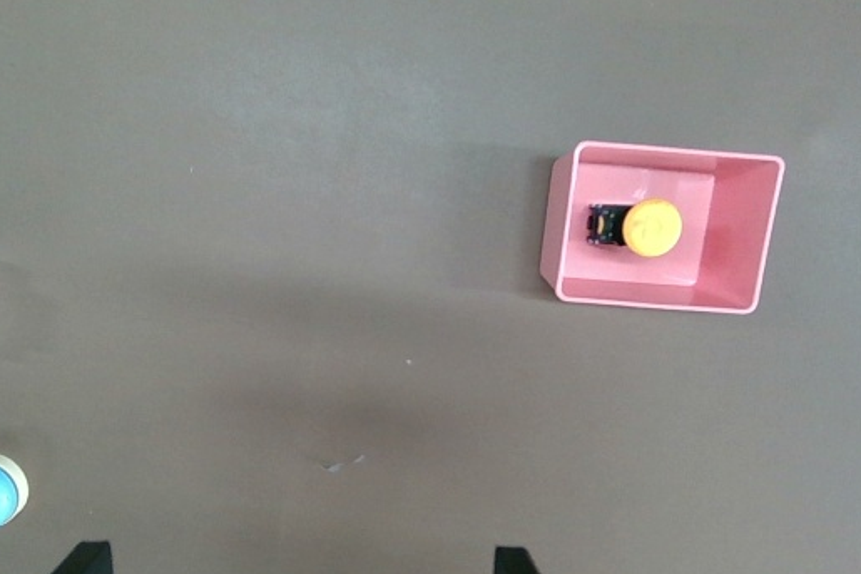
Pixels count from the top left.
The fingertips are 14.4 in off the tabletop.
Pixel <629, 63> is 0.0 in above the tabletop.
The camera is 20.2 in above the tabletop.
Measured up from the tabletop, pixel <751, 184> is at 1.7 in.
